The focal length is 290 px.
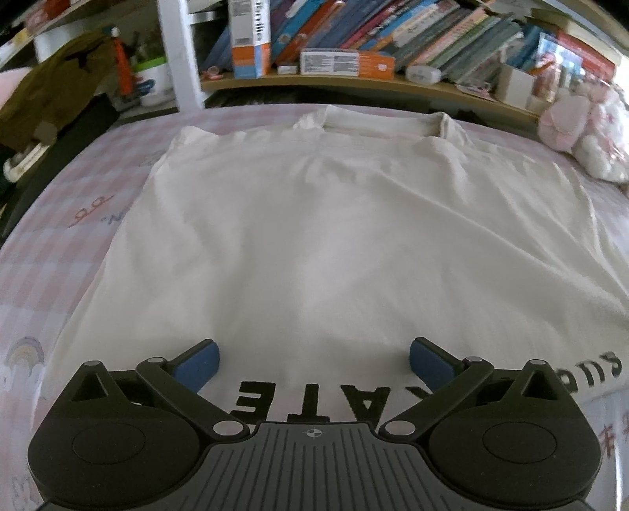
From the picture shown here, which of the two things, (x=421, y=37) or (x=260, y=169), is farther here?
(x=421, y=37)

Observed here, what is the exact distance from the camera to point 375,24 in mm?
338

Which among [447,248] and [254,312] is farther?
[447,248]

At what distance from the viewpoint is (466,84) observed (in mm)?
393

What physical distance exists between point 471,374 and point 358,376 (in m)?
0.072

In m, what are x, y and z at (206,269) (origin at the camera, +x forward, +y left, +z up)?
(0.183, 0.070, 0.003)

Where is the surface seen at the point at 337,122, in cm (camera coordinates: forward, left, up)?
(31.5, -2.7, 17.9)

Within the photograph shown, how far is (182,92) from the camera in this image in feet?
1.215

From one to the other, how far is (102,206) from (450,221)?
0.333m

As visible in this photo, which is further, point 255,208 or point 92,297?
point 255,208

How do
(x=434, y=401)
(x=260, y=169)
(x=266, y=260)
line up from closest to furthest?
(x=434, y=401)
(x=266, y=260)
(x=260, y=169)

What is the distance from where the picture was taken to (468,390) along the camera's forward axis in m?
0.071

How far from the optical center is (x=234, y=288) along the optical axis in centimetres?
17.5

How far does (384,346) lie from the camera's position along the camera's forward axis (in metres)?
0.157

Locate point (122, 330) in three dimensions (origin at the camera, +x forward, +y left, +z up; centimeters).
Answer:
(14.8, 11.6, -3.4)

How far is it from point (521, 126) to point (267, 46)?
0.456 m

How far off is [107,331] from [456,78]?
1.915 feet

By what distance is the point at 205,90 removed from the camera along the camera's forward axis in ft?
1.284

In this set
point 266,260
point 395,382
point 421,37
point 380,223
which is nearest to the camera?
point 395,382

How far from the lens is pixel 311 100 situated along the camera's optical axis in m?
0.480

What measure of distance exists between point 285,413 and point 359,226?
138mm

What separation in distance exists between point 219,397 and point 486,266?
0.196m

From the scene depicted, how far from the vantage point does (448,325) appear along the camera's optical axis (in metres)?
0.164
